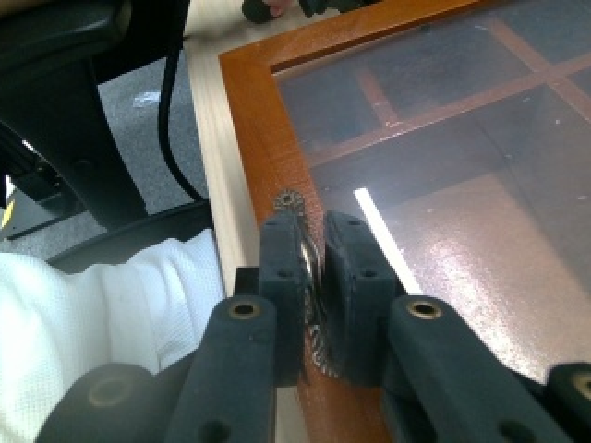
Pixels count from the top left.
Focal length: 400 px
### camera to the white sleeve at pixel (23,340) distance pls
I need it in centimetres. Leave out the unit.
23.5

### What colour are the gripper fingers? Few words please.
Black or dark grey

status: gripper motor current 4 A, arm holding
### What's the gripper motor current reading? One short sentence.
The gripper motor current is 4 A.

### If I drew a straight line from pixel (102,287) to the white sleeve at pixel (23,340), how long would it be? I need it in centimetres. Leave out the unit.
7.7

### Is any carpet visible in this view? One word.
Yes

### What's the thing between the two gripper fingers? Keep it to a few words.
An ornate metal handle

